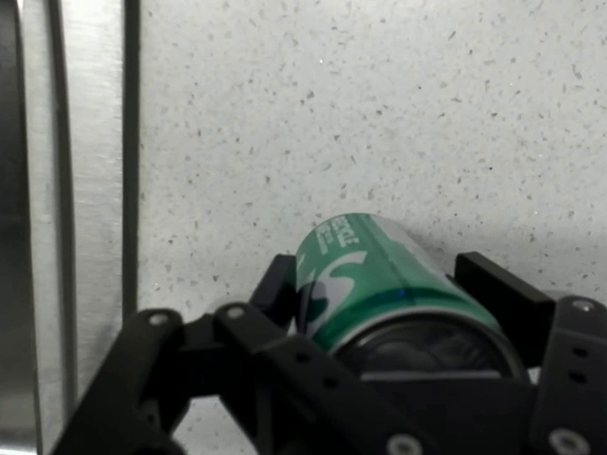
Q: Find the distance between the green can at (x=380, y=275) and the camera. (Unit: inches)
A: Roughly 5.1 in from the viewpoint.
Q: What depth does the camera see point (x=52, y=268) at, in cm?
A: 21.0 cm from the camera.
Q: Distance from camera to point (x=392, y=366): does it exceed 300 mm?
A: no
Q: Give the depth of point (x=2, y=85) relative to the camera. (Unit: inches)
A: Point (x=2, y=85) sits about 12.1 in away.
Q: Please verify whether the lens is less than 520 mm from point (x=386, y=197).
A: yes
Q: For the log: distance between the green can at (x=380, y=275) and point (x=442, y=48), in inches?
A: It's about 4.8 in.
